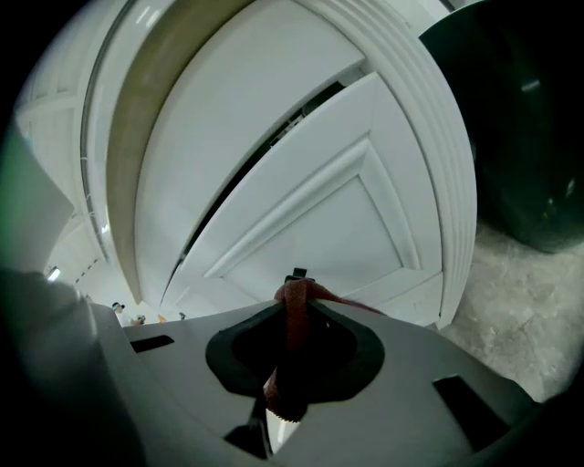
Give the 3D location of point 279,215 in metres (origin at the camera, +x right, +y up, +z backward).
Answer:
(-0.013, 0.013, -0.105)

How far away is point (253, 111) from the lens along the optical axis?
0.222 ft

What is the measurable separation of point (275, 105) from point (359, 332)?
13.9 cm

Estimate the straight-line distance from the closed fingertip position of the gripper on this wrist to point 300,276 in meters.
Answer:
0.04

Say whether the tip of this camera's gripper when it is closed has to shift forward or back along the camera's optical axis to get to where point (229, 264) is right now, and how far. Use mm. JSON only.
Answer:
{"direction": "forward", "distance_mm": 38}

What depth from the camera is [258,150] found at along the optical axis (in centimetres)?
8.4

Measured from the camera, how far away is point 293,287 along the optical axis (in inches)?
4.07

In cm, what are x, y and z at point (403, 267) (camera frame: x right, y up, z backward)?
(12.4, -4.1, -13.4)

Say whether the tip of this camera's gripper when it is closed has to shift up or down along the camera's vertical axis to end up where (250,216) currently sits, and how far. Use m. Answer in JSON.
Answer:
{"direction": "up", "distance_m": 0.066}

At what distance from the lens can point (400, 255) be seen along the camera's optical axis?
125 mm

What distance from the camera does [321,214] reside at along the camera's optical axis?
4.19 inches

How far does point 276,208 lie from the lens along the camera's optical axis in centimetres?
10.2

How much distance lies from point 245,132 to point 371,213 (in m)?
0.11

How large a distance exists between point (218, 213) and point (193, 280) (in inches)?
5.68

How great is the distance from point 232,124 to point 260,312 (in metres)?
0.13

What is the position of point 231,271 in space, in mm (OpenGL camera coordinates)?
(-78, -47, -152)

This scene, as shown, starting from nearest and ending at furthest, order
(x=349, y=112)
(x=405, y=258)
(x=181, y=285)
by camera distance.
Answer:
(x=349, y=112) → (x=405, y=258) → (x=181, y=285)

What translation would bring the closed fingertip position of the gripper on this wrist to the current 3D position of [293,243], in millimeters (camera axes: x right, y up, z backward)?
(4, 42, -18)

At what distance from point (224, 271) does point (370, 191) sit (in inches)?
6.75

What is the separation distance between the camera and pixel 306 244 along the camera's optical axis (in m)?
0.12

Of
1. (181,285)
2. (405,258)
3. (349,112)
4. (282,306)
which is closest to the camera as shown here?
(349,112)

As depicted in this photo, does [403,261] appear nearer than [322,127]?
No

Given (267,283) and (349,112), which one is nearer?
(349,112)

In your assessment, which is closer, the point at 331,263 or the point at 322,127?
the point at 322,127

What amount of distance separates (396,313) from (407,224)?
0.554 ft

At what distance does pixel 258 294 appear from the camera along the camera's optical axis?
0.17 metres

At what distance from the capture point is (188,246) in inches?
5.55
